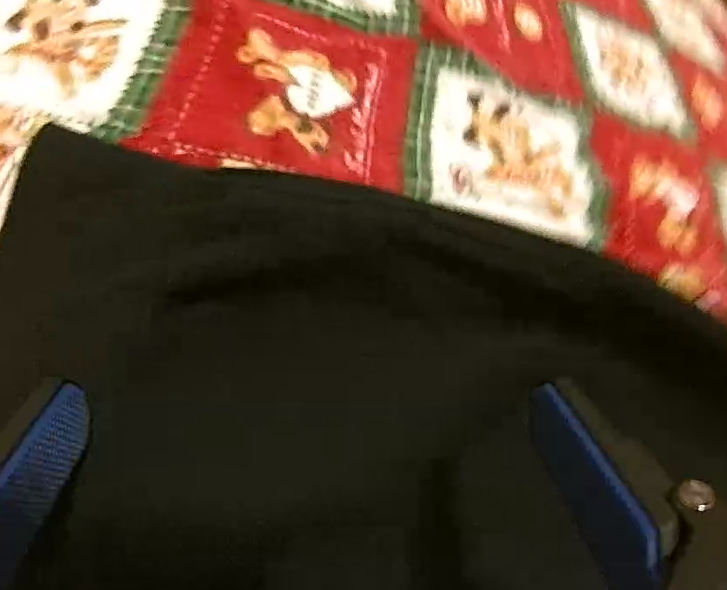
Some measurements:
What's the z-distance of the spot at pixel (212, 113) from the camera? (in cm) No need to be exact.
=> 17 cm
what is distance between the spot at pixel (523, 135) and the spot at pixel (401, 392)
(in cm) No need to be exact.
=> 12 cm
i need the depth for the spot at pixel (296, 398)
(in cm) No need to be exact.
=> 14 cm
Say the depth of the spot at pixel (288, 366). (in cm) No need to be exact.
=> 14 cm
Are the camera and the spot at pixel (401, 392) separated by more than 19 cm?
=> no
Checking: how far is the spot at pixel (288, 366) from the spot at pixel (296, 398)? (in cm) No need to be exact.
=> 1 cm
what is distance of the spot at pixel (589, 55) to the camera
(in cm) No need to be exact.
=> 25 cm
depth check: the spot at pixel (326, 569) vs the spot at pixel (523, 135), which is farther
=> the spot at pixel (523, 135)
